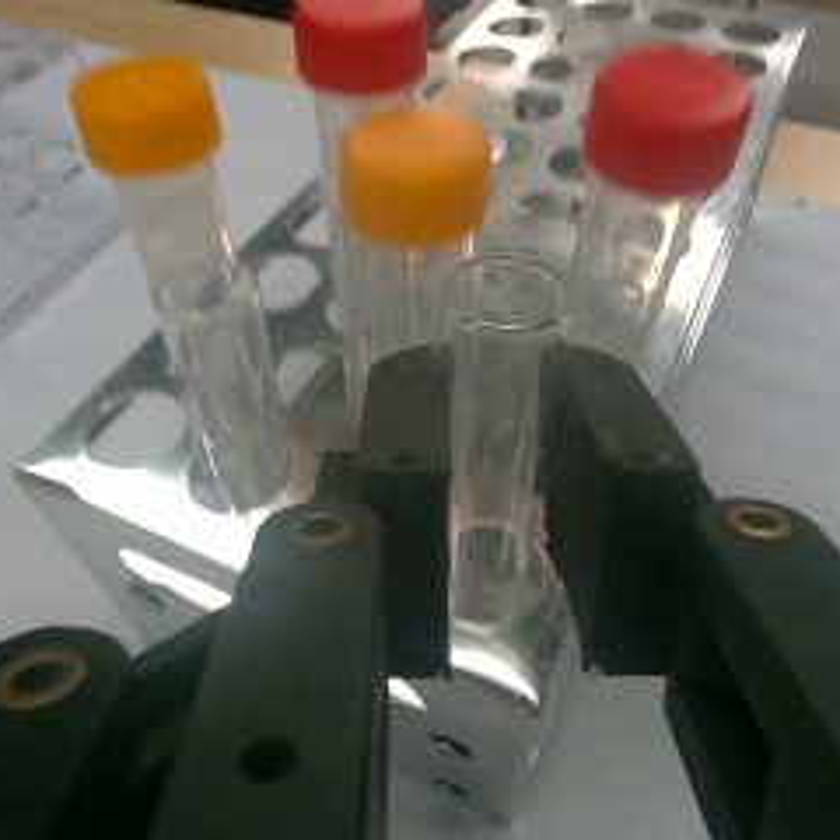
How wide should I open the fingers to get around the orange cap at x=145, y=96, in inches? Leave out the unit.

0.8

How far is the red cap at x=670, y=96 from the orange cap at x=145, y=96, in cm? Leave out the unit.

7.6

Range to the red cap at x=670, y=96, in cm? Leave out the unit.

9.7

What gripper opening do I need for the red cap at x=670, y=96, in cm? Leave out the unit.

2.0

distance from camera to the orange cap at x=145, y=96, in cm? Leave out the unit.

11.3

